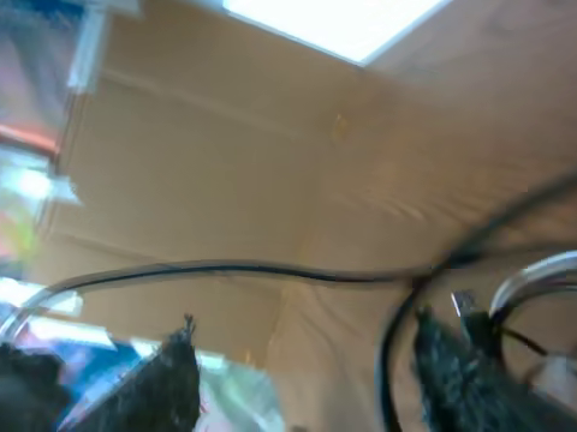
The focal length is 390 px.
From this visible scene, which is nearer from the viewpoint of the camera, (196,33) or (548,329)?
(548,329)

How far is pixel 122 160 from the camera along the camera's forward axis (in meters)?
0.885

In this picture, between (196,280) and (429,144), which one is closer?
(429,144)

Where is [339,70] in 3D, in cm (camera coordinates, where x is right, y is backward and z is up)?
(12.6, -95.6, 36.0)

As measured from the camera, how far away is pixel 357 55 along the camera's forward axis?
0.922 m

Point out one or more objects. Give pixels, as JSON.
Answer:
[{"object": "black cable", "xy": [390, 348]}]

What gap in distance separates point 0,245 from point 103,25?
0.534 m

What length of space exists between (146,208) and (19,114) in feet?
1.069

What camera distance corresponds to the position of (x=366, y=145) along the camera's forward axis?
0.747 metres

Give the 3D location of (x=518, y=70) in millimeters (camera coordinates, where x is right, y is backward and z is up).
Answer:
(233, -388, 148)

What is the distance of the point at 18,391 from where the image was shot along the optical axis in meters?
0.182

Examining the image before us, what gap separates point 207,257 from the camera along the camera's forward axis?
3.116 feet

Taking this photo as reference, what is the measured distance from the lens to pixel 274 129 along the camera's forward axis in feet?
3.094

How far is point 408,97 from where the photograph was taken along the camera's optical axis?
62.7 centimetres

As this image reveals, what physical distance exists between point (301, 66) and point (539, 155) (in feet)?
2.305

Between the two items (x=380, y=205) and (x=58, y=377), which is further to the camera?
(x=380, y=205)

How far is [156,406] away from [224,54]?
932mm

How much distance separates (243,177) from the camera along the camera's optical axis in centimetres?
94.2
